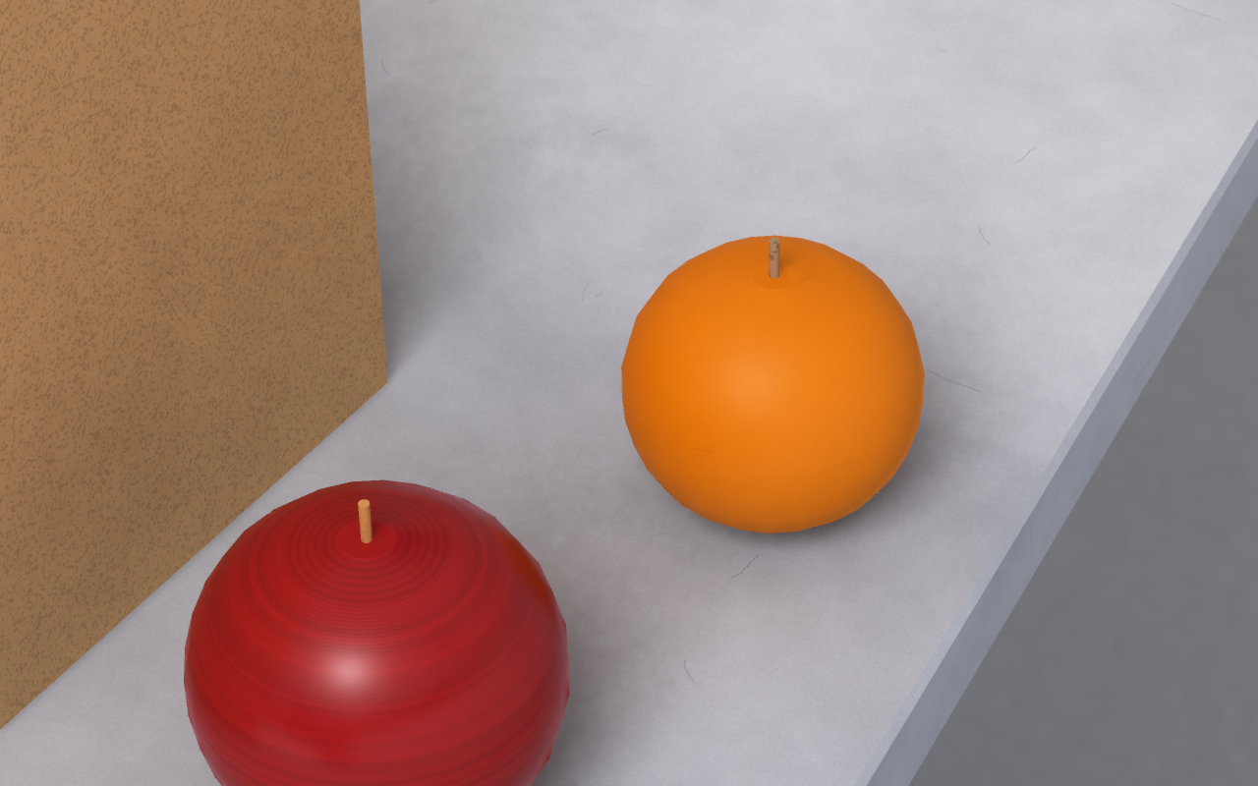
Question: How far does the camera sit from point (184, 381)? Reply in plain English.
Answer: It's about 851mm away.

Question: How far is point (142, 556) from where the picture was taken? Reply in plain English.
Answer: Around 862mm.

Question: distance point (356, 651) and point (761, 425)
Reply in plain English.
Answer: I get 131mm.

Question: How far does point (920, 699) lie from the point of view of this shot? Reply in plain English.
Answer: It's about 846mm away.

